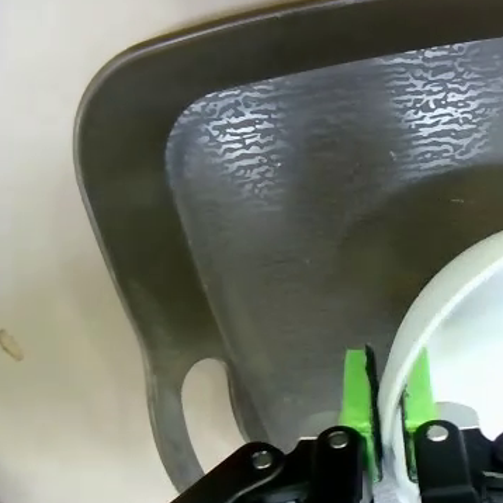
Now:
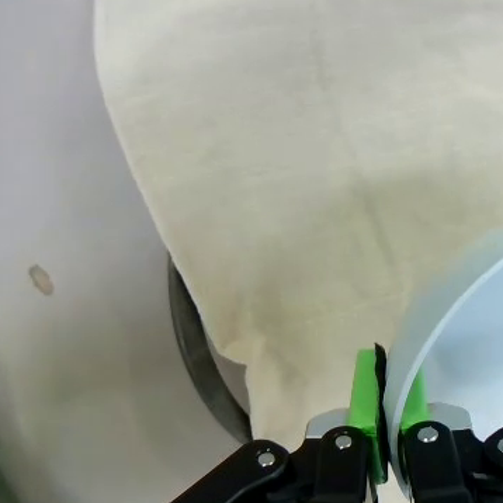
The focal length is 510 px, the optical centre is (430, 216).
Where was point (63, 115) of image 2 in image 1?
[9, 160]
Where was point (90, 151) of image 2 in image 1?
[45, 208]
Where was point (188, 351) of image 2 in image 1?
[177, 475]
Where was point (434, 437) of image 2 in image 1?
on the gripper
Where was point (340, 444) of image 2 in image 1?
on the gripper
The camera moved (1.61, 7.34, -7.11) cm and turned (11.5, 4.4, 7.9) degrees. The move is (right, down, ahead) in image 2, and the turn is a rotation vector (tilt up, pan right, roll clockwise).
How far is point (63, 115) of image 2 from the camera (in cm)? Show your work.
Match in image 1: (9, 160)
Lens distortion: too large to triangulate
Depth ≈ 19.0 cm
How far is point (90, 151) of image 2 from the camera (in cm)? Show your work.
Match in image 1: (45, 208)
Lens distortion: too large to triangulate
Depth ≈ 19.7 cm
